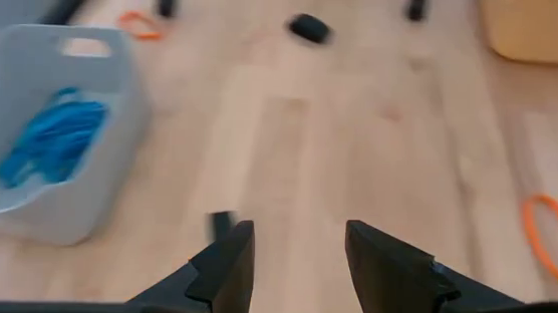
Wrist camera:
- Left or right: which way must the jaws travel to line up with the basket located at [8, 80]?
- Left.
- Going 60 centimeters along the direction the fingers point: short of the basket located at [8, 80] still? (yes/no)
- No.
